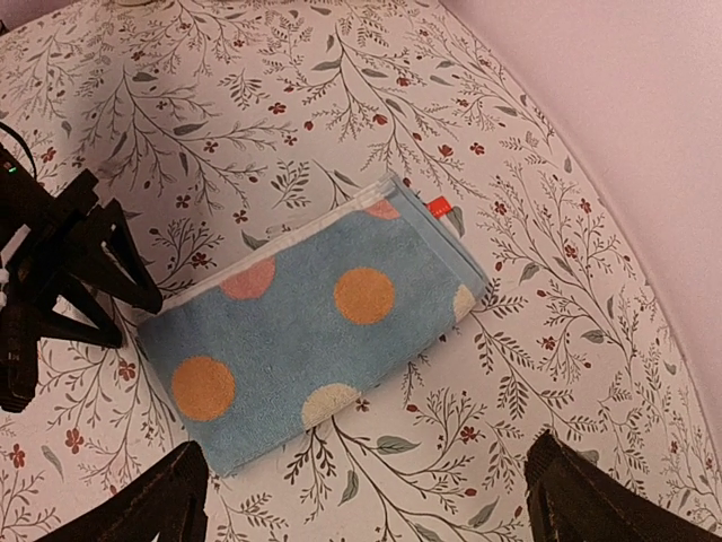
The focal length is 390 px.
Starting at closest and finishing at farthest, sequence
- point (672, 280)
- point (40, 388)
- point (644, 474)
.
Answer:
point (40, 388)
point (644, 474)
point (672, 280)

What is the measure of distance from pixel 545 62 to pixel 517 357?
380mm

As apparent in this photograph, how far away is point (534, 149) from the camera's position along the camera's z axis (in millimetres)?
407

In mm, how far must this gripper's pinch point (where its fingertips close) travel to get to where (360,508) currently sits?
187

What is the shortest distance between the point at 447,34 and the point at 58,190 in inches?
20.46

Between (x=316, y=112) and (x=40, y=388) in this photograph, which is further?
(x=316, y=112)

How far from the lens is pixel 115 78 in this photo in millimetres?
341

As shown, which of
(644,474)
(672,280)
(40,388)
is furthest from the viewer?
(672,280)

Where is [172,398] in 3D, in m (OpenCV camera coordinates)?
(-0.131, 0.089, 0.231)

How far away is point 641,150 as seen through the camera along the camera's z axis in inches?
13.64

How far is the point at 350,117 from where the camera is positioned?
1.208ft

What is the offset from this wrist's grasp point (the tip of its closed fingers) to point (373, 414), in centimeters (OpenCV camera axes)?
(0.7, 5.4, 17.4)

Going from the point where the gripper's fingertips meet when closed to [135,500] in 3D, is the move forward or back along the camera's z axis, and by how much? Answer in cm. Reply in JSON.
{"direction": "back", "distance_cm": 3.3}

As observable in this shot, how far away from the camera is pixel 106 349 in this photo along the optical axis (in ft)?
0.80

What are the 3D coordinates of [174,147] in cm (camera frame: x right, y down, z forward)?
(-17.7, -11.4, 32.0)

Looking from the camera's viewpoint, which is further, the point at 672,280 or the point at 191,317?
the point at 672,280

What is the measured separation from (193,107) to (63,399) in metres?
0.29

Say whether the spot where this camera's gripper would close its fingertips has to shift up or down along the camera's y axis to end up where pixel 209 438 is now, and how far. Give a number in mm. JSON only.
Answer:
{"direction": "down", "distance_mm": 61}

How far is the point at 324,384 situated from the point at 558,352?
8.38 inches

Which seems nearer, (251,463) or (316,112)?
(251,463)

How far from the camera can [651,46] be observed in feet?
0.92

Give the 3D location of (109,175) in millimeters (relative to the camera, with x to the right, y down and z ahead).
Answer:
(-234, -86, 297)

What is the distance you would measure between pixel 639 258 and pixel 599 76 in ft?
0.73

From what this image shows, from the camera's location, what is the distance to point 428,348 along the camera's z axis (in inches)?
11.56

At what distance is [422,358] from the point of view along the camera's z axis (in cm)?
29.0

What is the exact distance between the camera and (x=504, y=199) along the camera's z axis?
366mm

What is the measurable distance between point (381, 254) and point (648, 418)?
329 millimetres
